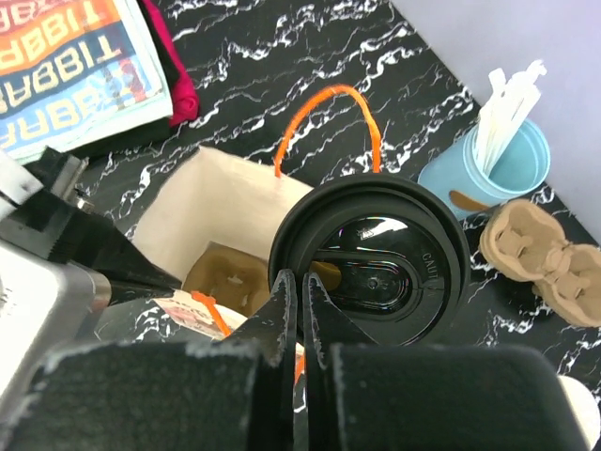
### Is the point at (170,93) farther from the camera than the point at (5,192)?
Yes.

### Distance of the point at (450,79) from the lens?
Roughly 64.0 cm.

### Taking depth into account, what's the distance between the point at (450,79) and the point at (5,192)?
Roughly 66.6 cm.

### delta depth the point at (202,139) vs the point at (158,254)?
Roughly 25.0 cm.

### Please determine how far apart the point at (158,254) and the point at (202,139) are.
Roughly 29.8 cm.

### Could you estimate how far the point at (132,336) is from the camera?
Roughly 49.9 cm.

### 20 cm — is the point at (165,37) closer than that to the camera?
No.

